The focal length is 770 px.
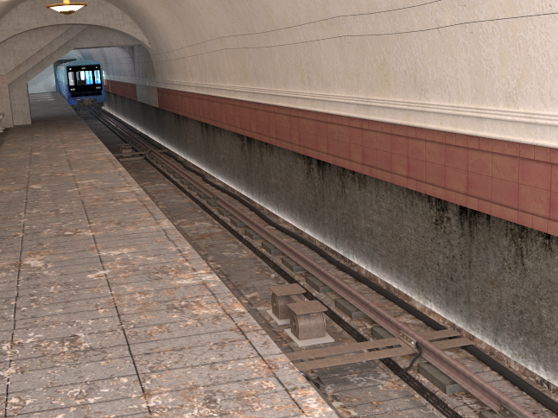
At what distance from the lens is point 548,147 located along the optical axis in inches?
239

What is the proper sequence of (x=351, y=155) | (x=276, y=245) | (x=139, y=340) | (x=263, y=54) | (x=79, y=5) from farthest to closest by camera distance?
(x=79, y=5) → (x=263, y=54) → (x=276, y=245) → (x=351, y=155) → (x=139, y=340)

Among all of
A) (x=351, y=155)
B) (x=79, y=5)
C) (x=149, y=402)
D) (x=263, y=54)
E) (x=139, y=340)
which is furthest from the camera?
(x=79, y=5)

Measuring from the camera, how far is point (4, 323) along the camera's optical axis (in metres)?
5.47

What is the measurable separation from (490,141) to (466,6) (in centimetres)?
115

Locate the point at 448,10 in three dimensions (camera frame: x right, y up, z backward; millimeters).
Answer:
(1485, 1741, -6998)

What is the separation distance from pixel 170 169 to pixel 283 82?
8144mm

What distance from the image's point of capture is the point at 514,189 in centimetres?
656

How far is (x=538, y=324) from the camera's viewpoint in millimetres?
6573

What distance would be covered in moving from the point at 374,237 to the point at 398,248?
2.23ft

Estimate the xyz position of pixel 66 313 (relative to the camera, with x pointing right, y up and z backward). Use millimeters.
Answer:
(-1602, -789, -5634)

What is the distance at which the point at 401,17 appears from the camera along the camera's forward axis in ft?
25.8

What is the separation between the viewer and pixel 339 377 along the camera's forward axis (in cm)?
707

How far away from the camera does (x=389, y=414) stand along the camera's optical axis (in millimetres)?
6332

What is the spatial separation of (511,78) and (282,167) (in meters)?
6.96

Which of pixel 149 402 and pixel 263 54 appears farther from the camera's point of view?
pixel 263 54

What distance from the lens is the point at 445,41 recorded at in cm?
724

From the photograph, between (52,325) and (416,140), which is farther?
(416,140)

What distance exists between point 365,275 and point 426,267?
1528mm

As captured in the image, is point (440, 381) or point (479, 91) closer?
point (440, 381)

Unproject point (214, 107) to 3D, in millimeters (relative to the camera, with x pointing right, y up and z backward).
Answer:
(-1447, 2264, -17197)

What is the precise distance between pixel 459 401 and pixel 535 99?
2451mm

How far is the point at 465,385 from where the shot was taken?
6309 mm
